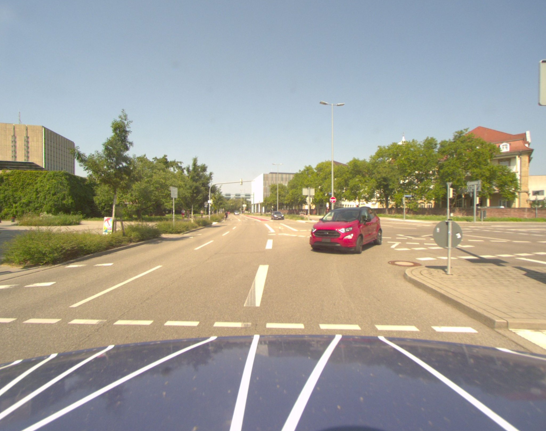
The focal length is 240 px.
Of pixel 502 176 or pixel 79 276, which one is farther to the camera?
pixel 502 176

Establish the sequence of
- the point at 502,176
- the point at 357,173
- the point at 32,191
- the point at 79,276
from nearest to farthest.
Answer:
the point at 79,276, the point at 32,191, the point at 502,176, the point at 357,173

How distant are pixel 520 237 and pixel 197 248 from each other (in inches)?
646

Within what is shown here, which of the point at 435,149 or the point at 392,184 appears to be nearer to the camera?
the point at 392,184

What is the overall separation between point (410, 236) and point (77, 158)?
1716cm

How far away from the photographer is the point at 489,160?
57512mm

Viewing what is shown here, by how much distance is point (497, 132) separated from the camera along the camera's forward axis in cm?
6455

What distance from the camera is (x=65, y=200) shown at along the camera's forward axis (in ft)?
88.0

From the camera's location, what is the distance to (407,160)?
58.5 metres

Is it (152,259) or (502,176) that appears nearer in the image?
(152,259)

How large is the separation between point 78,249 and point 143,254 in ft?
7.31

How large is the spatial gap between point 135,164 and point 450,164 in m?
59.4

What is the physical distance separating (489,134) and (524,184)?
48.9ft

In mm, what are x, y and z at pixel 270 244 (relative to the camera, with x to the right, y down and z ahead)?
(-197, 1458, 12095)

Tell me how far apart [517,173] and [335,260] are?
72366mm

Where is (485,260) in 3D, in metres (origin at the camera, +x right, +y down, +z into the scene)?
(6.65, 1.42, 8.15)

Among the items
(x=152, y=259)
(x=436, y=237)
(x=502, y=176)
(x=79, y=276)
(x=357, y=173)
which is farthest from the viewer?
(x=357, y=173)

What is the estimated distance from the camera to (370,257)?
8649 mm

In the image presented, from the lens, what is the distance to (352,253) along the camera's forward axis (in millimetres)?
9364

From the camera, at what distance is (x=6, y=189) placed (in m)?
25.1

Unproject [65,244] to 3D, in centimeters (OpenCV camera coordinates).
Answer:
(-668, 92, 729)

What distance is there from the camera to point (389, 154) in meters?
63.8

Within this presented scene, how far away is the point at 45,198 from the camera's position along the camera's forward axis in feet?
85.1
